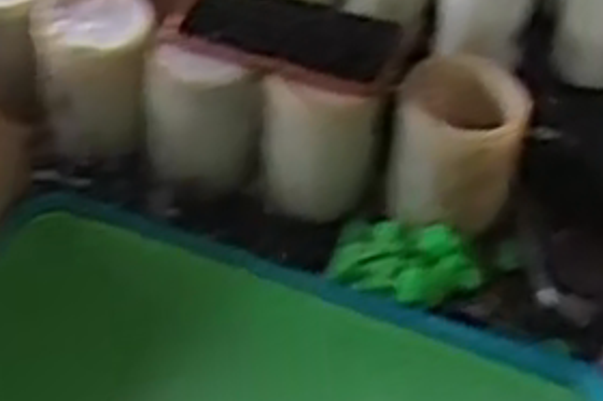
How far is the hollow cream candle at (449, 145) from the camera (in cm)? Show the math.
Edges: (474, 55), (439, 223)
Actual size ≈ 12.0 cm
Size in pixels = sqrt((474 - 439)^2 + (223 - 55)^2) = 172 px
Focal length ≈ 1460 px
Depth = focal length * actual size / size in pixels = 1460 * 12.0 / 172 = 101.9 cm
